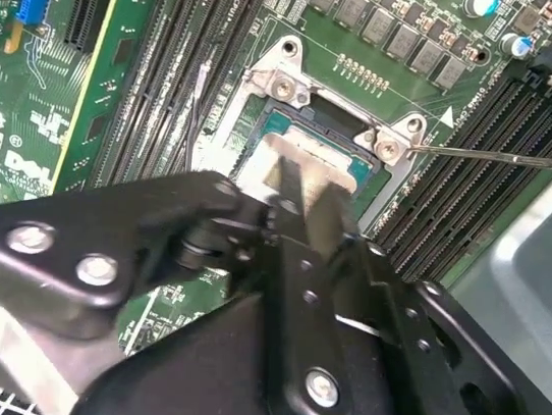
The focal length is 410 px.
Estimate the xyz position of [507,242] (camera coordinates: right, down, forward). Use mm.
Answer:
(102, 15, 175)

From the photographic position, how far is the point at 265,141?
0.517ft

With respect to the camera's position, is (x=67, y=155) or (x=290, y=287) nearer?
(x=290, y=287)

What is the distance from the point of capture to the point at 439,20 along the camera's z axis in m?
0.140

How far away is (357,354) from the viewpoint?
8.4 cm

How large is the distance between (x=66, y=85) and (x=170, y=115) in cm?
4.3

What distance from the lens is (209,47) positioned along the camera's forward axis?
14.9 cm

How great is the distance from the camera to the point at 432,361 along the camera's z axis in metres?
0.082

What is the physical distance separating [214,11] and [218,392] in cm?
12.8

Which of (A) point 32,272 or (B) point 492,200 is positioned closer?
(A) point 32,272

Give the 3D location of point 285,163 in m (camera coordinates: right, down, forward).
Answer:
(0.004, -0.017, 0.154)

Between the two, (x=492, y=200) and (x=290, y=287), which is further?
(x=492, y=200)

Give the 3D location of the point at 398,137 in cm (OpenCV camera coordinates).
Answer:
(4.7, -2.7, 15.6)

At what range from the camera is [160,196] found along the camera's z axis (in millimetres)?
97

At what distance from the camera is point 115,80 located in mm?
145

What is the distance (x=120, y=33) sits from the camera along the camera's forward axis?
5.09 inches

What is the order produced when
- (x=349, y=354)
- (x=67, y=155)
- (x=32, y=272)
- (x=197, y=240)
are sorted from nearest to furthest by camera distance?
1. (x=32, y=272)
2. (x=349, y=354)
3. (x=197, y=240)
4. (x=67, y=155)

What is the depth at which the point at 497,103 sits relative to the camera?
0.148 meters

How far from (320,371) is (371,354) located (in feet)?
0.079

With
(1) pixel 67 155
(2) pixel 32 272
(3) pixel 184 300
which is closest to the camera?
(2) pixel 32 272

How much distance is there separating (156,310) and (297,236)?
0.415 ft

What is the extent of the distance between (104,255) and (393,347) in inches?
2.40

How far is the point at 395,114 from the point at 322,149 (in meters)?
0.032
